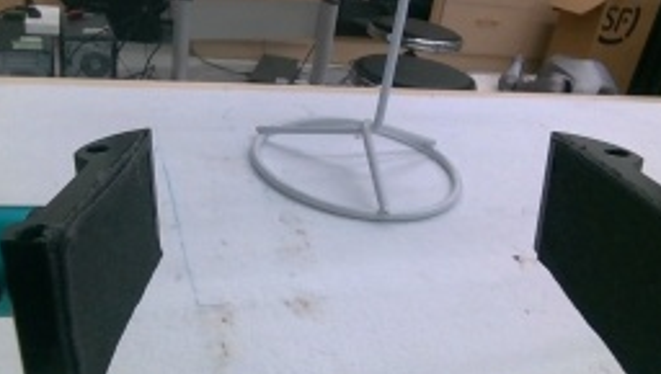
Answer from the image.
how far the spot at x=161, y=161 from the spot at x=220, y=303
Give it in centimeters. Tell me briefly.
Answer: Best guess: 13.2 cm.
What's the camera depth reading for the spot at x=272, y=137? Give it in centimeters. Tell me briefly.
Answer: The spot at x=272, y=137 sits about 39.2 cm away.
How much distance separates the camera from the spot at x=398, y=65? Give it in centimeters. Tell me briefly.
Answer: Around 147.9 cm.
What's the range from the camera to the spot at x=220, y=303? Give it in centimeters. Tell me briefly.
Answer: 23.7 cm.
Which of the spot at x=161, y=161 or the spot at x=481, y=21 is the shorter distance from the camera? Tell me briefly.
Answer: Looks like the spot at x=161, y=161.
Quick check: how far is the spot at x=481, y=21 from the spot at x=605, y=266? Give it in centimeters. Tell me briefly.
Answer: Estimated: 327.3 cm.
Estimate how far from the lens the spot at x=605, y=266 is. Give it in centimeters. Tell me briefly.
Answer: Around 8.9 cm.
